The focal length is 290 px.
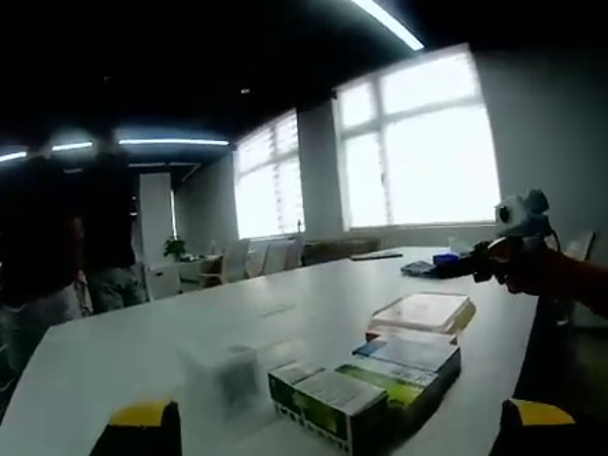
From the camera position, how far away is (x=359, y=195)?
3249 mm

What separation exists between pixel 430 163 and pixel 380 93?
1046 millimetres

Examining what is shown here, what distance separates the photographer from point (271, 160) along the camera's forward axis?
4.428 metres

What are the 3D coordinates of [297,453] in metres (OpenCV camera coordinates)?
(-0.013, 0.202, 0.204)

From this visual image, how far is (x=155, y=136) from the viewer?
4198mm

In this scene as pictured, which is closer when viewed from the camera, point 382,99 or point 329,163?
point 382,99

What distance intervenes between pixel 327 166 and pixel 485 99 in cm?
199.9

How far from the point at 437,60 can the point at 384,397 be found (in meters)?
3.156

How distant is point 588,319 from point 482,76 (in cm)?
245.9

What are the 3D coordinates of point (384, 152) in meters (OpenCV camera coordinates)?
(0.835, -0.830, 2.970)

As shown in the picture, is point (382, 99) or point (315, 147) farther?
point (315, 147)

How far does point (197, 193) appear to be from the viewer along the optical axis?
6284 millimetres

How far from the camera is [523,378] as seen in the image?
25.3 centimetres

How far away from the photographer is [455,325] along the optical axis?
442 millimetres

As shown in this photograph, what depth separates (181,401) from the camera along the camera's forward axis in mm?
308

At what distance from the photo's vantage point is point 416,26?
7.378 ft

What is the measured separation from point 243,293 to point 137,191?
5.804m

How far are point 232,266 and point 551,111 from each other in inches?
138.49

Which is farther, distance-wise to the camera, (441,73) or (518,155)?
(441,73)

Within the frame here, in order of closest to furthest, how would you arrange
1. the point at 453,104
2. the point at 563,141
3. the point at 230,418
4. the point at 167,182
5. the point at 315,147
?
the point at 230,418, the point at 563,141, the point at 453,104, the point at 315,147, the point at 167,182

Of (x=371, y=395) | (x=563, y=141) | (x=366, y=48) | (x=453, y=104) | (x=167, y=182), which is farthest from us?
(x=167, y=182)

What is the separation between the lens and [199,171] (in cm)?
624.7

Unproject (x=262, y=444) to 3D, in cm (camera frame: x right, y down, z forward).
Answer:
(-4.9, 20.5, 22.2)
